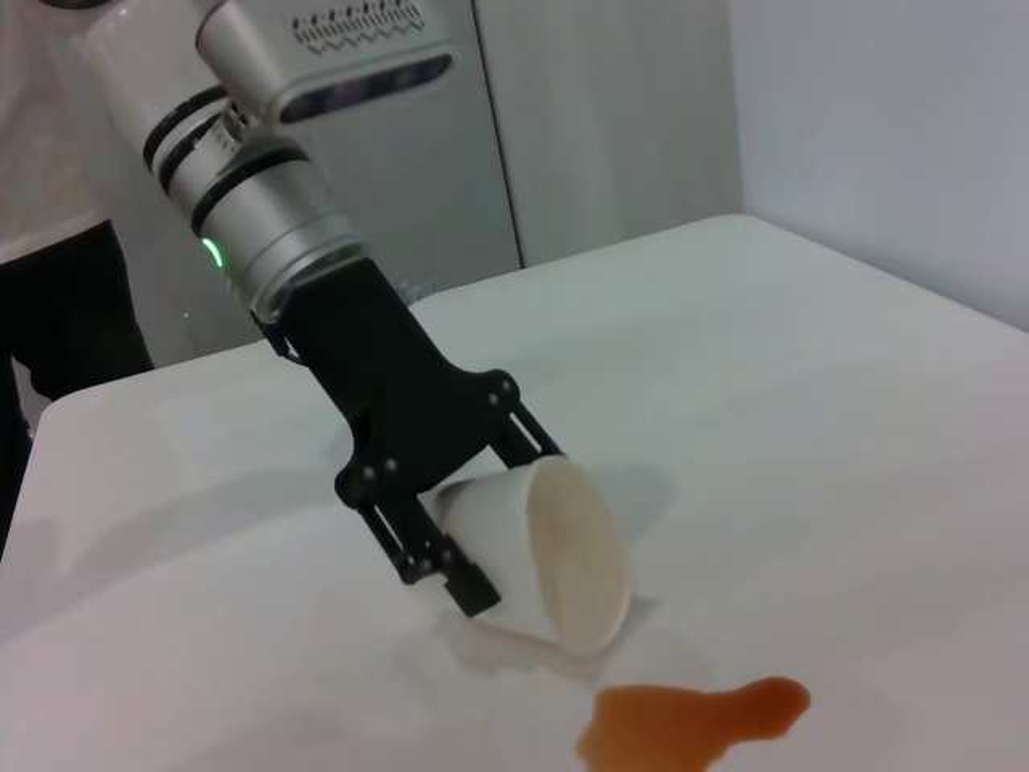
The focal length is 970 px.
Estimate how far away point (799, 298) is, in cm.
69.7
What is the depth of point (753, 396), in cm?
58.1
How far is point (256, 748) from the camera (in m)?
0.389
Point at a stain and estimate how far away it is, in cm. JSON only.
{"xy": [648, 727], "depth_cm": 36.9}
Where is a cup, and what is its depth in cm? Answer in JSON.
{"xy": [537, 529], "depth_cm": 39.5}
